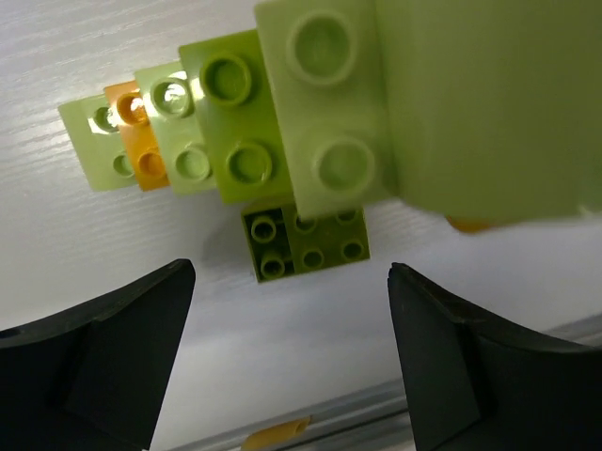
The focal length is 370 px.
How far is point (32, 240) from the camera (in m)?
0.153
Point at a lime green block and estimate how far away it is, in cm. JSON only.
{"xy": [224, 68], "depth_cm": 6.8}
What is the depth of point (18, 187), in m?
0.145
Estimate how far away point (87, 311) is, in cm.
9.1
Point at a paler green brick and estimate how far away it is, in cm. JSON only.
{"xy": [166, 94], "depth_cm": 8.7}
